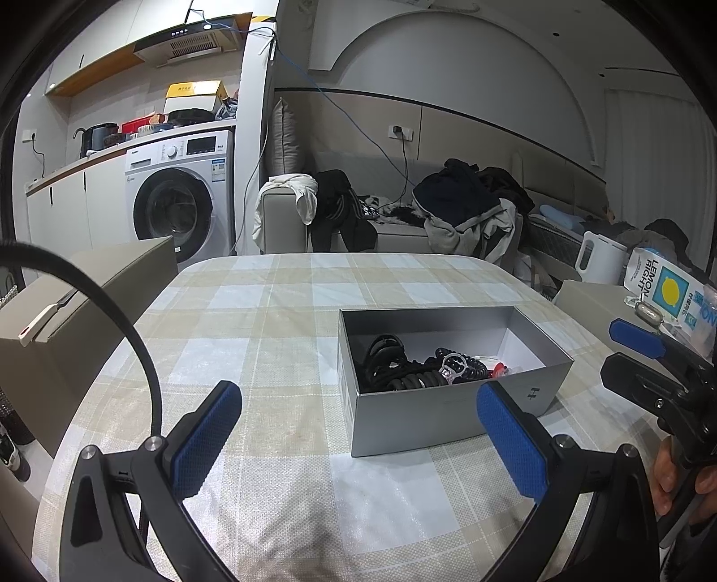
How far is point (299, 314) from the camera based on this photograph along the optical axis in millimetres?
334

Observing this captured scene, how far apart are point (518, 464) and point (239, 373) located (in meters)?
0.230

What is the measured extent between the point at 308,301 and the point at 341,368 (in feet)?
0.546

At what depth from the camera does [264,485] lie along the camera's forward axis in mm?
141

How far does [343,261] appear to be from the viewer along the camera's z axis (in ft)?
1.716

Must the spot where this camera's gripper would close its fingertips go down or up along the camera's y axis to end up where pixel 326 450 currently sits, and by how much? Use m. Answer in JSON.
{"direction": "down", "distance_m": 0.065}

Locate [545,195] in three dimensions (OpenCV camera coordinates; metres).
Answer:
(1.615, -0.957, 1.847)

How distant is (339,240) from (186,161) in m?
0.824

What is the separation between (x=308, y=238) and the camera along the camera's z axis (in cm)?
108.6

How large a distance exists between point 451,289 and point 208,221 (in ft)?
3.608

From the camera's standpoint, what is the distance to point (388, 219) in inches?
52.04

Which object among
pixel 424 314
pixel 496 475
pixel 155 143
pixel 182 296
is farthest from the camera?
pixel 155 143

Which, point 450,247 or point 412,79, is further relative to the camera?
point 412,79

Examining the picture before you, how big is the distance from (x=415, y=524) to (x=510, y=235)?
4.644ft

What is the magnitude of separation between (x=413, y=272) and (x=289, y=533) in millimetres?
446

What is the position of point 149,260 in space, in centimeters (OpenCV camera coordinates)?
(-38.9, -8.5, 39.8)

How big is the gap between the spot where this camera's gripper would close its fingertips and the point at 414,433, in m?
0.068

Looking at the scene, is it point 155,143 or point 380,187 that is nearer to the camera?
point 155,143

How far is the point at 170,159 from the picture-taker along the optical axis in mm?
918

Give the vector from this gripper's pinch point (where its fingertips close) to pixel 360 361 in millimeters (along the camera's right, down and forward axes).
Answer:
(2, 14, 108)

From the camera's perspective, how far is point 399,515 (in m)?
0.129

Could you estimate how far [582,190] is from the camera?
1.936 m

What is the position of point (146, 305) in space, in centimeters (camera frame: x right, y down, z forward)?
(-37.3, -0.1, 38.2)

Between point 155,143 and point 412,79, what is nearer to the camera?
point 155,143

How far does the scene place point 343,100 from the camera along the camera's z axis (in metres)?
1.429

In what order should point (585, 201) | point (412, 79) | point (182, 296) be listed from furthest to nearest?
1. point (585, 201)
2. point (412, 79)
3. point (182, 296)

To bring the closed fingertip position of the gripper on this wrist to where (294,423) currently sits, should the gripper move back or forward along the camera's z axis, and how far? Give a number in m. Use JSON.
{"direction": "forward", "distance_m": 0.060}
